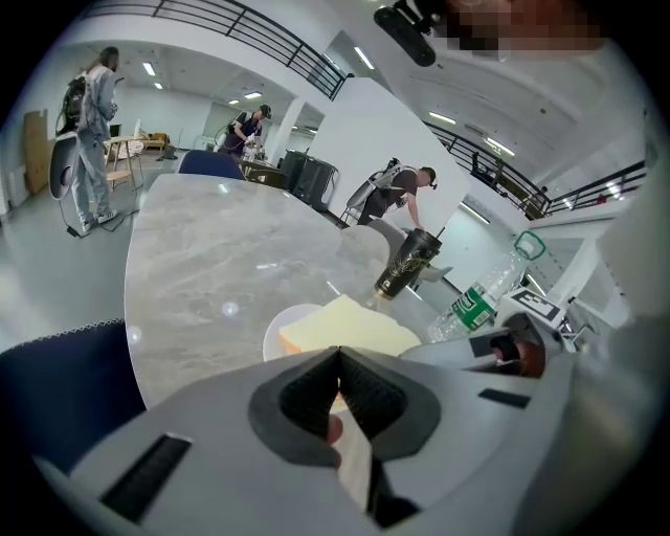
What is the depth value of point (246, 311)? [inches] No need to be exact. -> 8 inches
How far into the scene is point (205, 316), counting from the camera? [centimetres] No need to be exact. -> 16 centimetres
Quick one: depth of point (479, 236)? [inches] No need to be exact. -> 138 inches
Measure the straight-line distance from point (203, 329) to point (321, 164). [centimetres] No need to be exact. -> 337 centimetres
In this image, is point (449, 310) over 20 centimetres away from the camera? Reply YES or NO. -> YES
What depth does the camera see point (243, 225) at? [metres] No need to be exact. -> 0.35 metres
